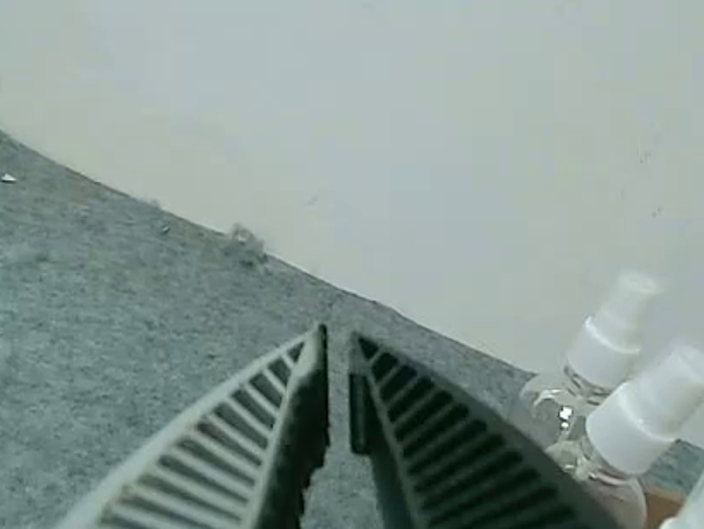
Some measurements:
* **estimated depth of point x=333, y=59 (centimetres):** 46
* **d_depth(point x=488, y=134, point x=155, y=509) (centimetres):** 37
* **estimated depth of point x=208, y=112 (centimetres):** 49
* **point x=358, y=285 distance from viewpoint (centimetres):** 52
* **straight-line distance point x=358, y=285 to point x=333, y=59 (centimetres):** 15
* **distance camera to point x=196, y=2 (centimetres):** 47
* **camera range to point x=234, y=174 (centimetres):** 51
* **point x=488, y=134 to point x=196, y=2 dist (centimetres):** 20
